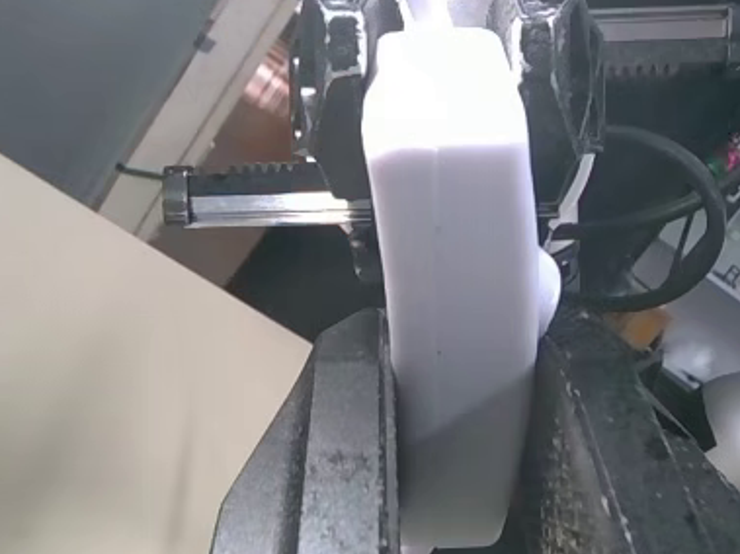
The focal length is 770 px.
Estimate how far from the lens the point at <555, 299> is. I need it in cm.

It's 8.4 centimetres away.

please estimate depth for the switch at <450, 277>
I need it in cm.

Its depth is about 7.3 centimetres.

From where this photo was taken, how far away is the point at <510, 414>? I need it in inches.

Estimated at 3.1 inches.

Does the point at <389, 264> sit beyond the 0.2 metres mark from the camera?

No.

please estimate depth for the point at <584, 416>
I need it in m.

About 0.068 metres.

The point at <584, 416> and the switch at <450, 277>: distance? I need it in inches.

Somewhere around 0.7 inches.

